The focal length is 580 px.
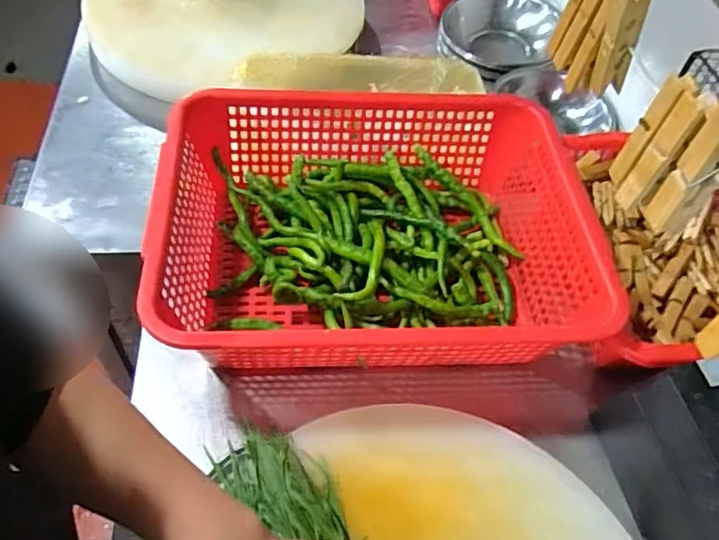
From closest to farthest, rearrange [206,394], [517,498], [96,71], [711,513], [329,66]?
[711,513] → [517,498] → [206,394] → [329,66] → [96,71]

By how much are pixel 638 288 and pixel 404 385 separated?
25.7cm

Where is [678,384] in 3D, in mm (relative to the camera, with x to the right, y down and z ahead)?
(240, 87, 448)

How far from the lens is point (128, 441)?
1.122 feet

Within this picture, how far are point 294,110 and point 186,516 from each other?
411 mm

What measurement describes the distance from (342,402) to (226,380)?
0.11 m

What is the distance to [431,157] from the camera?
2.170 ft

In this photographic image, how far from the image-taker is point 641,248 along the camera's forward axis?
59.6 centimetres

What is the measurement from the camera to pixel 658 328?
55.6 cm

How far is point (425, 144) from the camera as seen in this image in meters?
0.65

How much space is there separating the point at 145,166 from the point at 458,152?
43.6cm

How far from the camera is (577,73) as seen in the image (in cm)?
33.1

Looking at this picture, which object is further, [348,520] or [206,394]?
[206,394]

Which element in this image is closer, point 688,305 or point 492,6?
point 688,305

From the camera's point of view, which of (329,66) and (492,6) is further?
(492,6)

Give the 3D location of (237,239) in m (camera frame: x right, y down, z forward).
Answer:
(-0.124, -0.031, 0.577)

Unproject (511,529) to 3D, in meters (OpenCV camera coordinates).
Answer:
(0.117, 0.200, 0.451)

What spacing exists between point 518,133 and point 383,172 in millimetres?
158

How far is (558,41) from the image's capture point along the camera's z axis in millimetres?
355

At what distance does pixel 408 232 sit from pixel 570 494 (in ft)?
0.93

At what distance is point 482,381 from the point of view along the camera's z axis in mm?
553

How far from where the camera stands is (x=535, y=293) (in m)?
0.59

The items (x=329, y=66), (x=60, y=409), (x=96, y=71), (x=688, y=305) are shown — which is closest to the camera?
(x=60, y=409)
